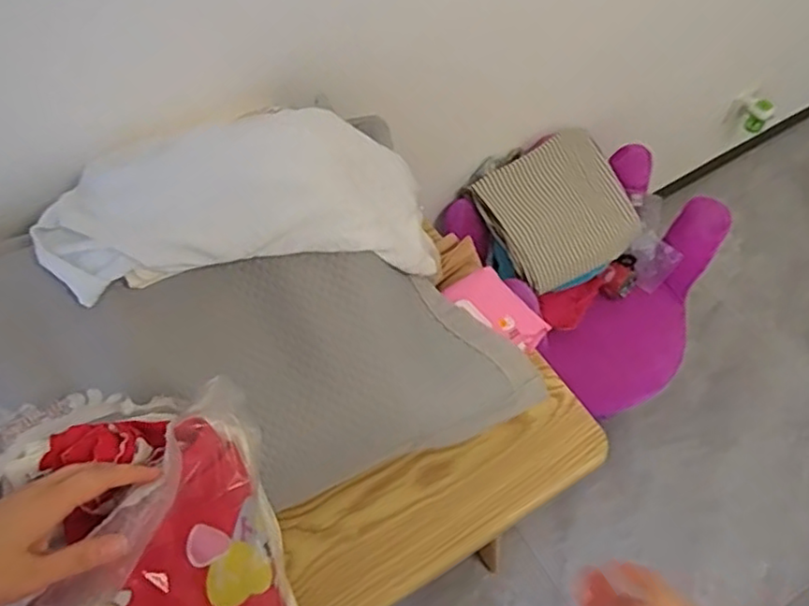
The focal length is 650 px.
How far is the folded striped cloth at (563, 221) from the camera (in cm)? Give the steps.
Endpoints: (515, 153), (588, 279)
True span ≈ 27.8 cm
Span in pixels = √((588 − 515)² + (279 − 153)²) = 146 px
Depth = focal length × true span / span in pixels = 650 × 27.8 / 146 = 123.8 cm
